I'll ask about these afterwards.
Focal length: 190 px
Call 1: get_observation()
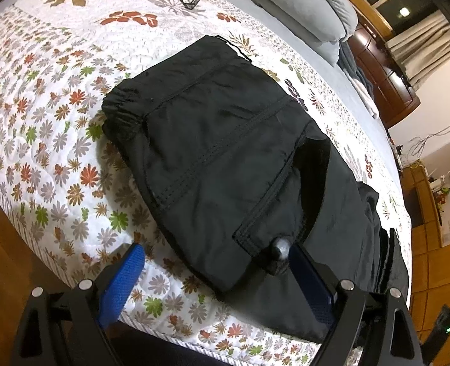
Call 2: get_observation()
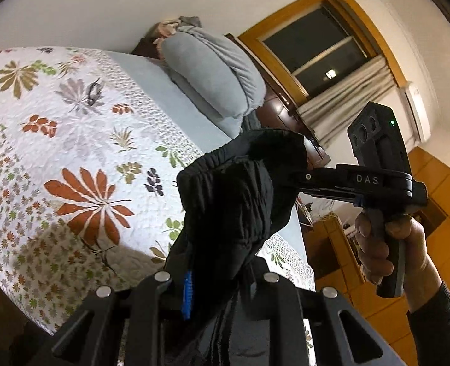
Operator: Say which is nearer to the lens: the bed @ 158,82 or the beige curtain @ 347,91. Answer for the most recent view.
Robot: The bed is closer to the camera.
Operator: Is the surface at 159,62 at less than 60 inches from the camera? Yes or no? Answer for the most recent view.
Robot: yes
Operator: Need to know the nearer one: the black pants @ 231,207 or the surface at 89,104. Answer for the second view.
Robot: It's the black pants @ 231,207.
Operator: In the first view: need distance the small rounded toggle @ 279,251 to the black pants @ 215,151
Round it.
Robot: Looks like 3 inches.
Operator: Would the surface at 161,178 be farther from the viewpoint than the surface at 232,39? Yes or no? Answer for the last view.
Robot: no
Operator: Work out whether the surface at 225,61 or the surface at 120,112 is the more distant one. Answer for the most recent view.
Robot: The surface at 225,61 is more distant.
